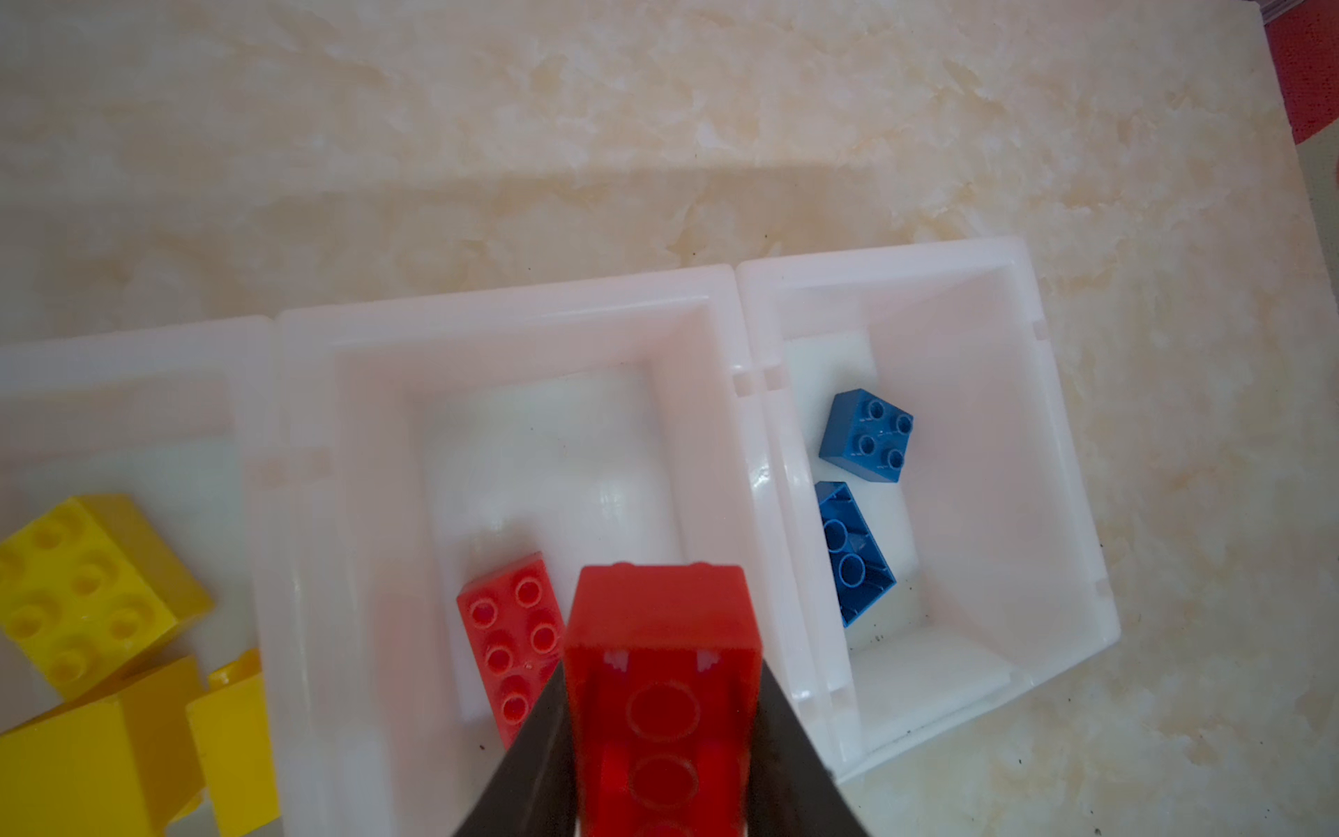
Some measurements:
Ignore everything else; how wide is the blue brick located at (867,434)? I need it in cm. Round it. Around 4 cm
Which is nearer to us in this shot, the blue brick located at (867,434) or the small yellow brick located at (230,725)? The small yellow brick
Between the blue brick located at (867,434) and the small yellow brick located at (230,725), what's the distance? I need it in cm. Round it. Around 24 cm
